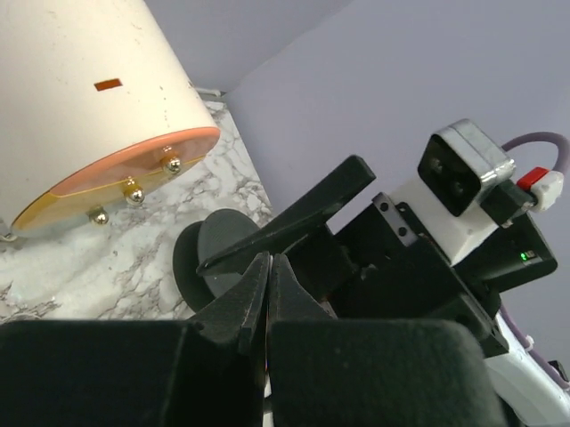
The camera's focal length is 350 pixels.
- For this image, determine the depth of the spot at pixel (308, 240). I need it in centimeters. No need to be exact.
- 24 cm.
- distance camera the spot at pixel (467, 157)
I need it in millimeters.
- 180 mm.
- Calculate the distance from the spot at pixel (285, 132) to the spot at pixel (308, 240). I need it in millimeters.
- 698 mm.
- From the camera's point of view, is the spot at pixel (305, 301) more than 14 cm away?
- No.
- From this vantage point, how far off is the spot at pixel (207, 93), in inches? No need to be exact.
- 34 in.
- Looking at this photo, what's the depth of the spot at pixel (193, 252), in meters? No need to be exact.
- 0.57 m.
